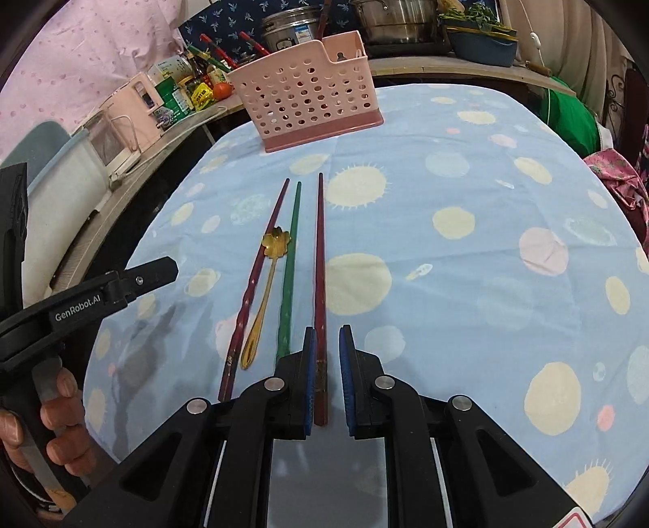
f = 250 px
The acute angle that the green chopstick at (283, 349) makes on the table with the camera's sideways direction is 90°.
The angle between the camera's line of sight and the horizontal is 50°.
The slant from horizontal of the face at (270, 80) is 89°.
